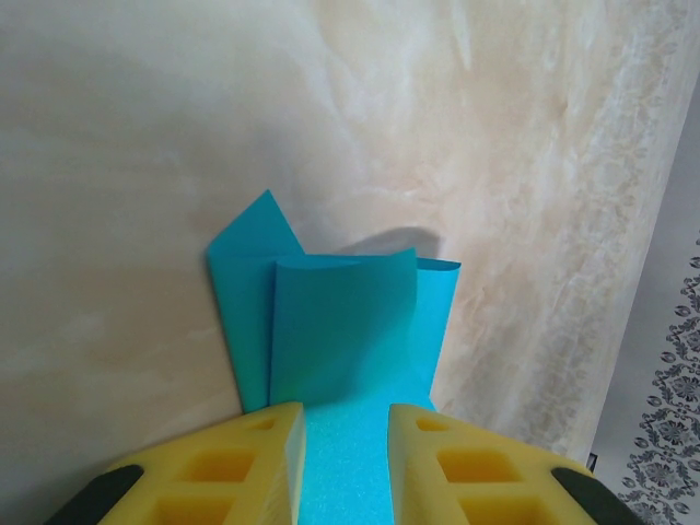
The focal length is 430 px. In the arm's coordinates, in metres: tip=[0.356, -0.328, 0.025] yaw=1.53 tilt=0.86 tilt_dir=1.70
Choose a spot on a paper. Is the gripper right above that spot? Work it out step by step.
Paper: at (339, 328)
Going straight down, the gripper lands at: (339, 419)
Offset right in the image ≈ -0.002 m
Offset up in the image ≈ 0.024 m
Image right, in the arm's axes = (cos(yaw), sin(yaw)) = (cos(1.53), sin(1.53)) = (0.041, 0.999)
Image up, in the arm's axes = (-sin(yaw), cos(yaw)) = (-0.999, 0.041)
Move = offset right × image right + offset up × image up = -0.002 × (0.041, 0.999) + 0.024 × (-0.999, 0.041) = (-0.024, -0.001) m
New position = tip + move = (0.356, -0.328) + (-0.024, -0.001) = (0.332, -0.329) m
Distance to move = √((-0.024)² + (-0.001)²) = 0.024 m
Lined up (within 0.02 m)? 0.024 ≥ 0.02, so no
